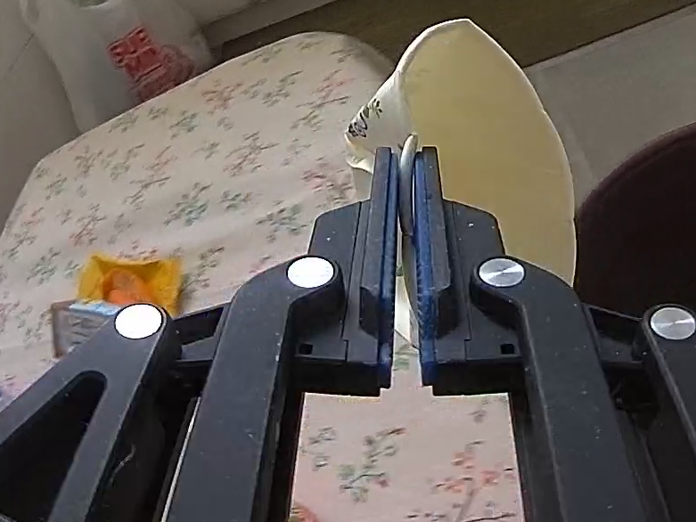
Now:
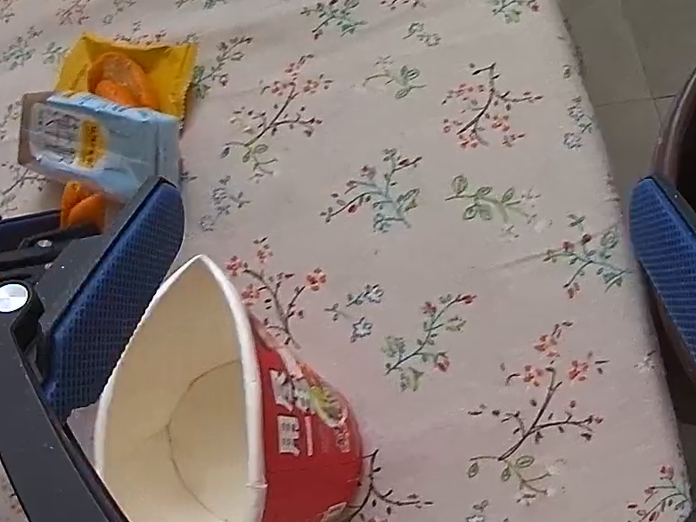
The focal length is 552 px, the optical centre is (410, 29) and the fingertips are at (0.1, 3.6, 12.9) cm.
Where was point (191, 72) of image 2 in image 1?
[179, 279]
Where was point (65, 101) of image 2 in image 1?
[83, 308]
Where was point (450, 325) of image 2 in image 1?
[386, 452]
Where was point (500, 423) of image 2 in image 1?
out of view
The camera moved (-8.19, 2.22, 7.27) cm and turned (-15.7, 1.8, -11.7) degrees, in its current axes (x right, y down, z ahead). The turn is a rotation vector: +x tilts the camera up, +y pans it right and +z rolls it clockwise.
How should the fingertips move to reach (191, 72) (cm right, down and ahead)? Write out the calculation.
Match in image 1: (179, 279)
Lens distortion: too large to triangulate
Estimated depth ≈ 33.2 cm
Right of the camera ≈ -14.0 cm
Down from the camera ≈ 2.7 cm
From the fingertips = (right, down, depth) - fingertips = (-14.0, 2.7, 33.2) - (0.1, 3.6, 12.9) = (-14.1, -0.9, 20.3) cm
Between the fingers? no
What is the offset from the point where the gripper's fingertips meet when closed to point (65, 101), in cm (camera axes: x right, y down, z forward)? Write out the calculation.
Match in image 1: (83, 308)
Lens distortion: too large to triangulate
Estimated depth ≈ 28.2 cm
Right of the camera ≈ -20.7 cm
Down from the camera ≈ 4.3 cm
From the fingertips = (right, down, depth) - fingertips = (-20.7, 4.3, 28.2) - (0.1, 3.6, 12.9) = (-20.8, 0.7, 15.3) cm
Between the fingers? no
